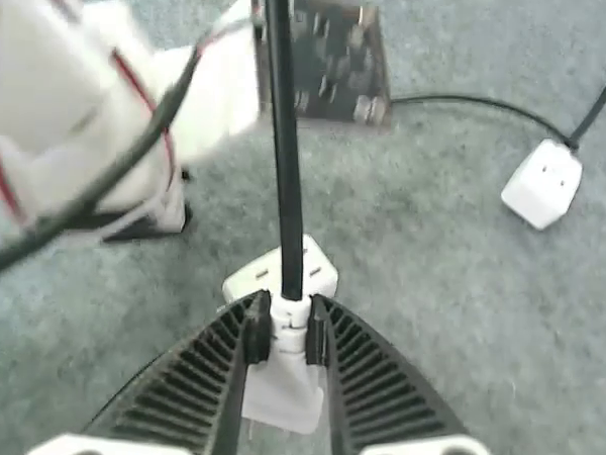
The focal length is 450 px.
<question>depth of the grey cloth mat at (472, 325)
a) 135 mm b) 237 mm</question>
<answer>b</answer>
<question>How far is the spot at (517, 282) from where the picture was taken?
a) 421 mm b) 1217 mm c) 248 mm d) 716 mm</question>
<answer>c</answer>
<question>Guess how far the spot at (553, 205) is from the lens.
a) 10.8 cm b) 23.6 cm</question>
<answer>b</answer>
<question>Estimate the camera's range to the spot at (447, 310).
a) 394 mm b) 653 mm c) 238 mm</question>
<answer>c</answer>
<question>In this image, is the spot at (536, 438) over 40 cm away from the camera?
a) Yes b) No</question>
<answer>b</answer>
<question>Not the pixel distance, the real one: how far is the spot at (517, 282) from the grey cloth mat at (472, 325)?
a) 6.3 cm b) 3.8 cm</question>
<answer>b</answer>
